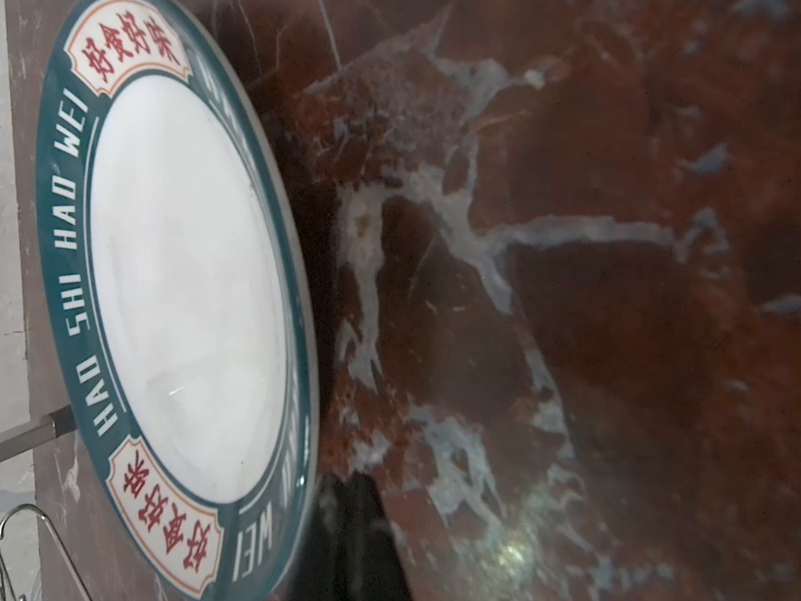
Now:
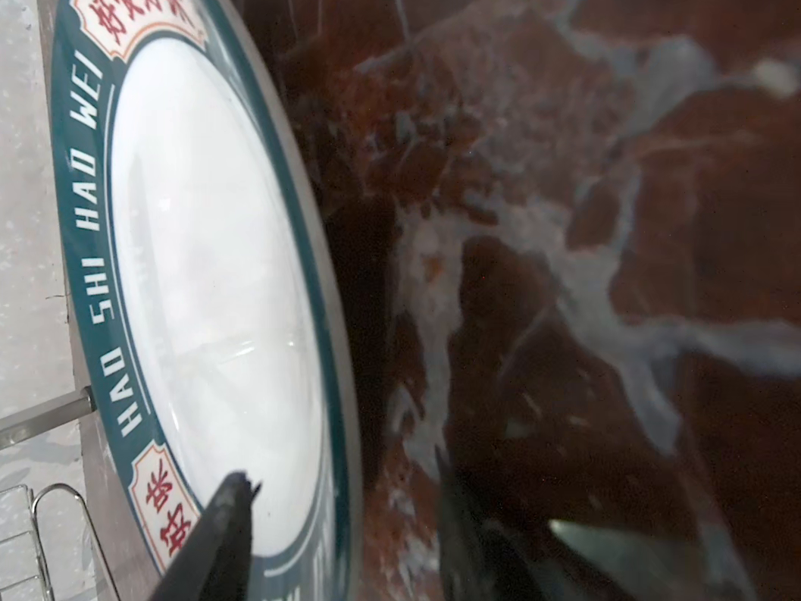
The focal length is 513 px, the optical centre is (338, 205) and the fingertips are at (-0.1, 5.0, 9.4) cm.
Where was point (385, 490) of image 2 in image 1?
[336, 412]
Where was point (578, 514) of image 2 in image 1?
[463, 375]
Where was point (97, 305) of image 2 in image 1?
[73, 318]
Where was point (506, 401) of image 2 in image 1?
[415, 309]
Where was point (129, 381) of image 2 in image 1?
[104, 385]
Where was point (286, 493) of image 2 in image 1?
[254, 438]
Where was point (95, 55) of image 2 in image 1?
[82, 92]
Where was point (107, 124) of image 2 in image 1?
[89, 152]
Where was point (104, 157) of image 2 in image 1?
[84, 181]
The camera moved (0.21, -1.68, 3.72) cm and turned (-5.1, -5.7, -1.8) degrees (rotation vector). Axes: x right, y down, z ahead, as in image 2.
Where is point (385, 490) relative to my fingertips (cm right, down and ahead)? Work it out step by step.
In image 1: (336, 412)
Lens distortion: small
With the camera's turn undone = (336, 412) rotated by (5.1, 5.7, 1.8) degrees = (381, 362)
Parallax in y = 362 - 490 = -128 px
Pixels from centre = 362 - 205 = 157 px
Depth = (focal length * move down - pixels from centre * move ahead) / parallax = (513 * (-1.68) - 157 * 3.72) / (-128) = (-861.84 - 584.04) / (-128) = -1445.88 / (-128) = 11.3 cm
Right of the camera ≈ 1.0 cm
Down from the camera ≈ 5.9 cm
Offset = (right, down, depth) - fingertips = (1.0, 5.9, 11.3) - (-0.1, 5.0, 9.4) = (1.1, 0.9, 1.9) cm
Between the fingers? maybe
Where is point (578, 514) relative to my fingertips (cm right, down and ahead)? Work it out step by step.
In image 1: (463, 375)
Lens distortion: small
With the camera's turn undone = (463, 375) rotated by (5.1, 5.7, 1.8) degrees = (510, 334)
Parallax in y = 334 - 514 = -180 px
Pixels from centre = 334 - 205 = 129 px
Depth = (focal length * move down - pixels from centre * move ahead) / parallax = (513 * (-1.68) - 129 * 3.72) / (-180) = (-861.84 - 479.88) / (-180) = -1341.72 / (-180) = 7.5 cm
Right of the camera ≈ 3.5 cm
Down from the camera ≈ 4.2 cm
Offset = (right, down, depth) - fingertips = (3.5, 4.2, 7.5) - (-0.1, 5.0, 9.4) = (3.6, -0.8, -1.9) cm
Between the fingers? maybe
